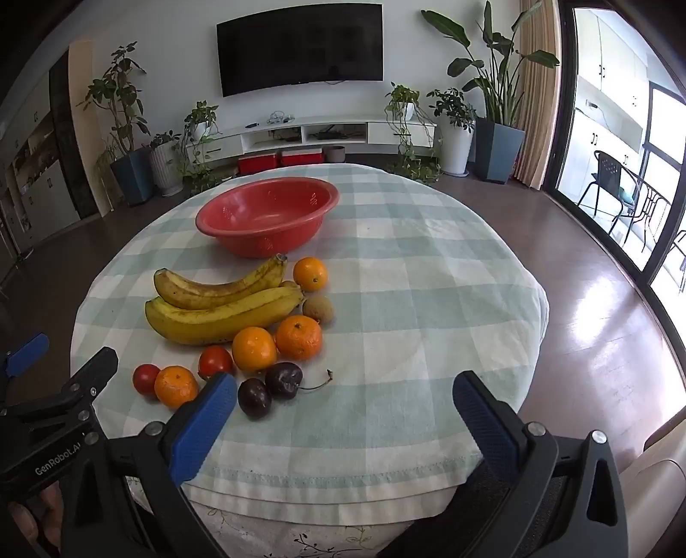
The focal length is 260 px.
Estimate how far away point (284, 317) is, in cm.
23.0
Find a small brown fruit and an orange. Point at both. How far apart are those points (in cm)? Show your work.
Small brown fruit: at (317, 307), depth ≈ 23.4 cm
Orange: at (253, 347), depth ≈ 19.4 cm
Offset in the image plane ≈ 5.6 cm
Depth offset = 23.4 − 19.4 = 4.0 cm
Straight-line distance = √(offset in the image plane² + depth offset²) = √(5.6² + 4.0²) = 6.9 cm
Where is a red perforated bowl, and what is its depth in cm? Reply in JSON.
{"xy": [263, 217], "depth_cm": 39.5}
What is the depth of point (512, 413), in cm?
6.7
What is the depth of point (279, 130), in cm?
187.0
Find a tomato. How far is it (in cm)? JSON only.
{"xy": [215, 359], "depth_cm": 19.0}
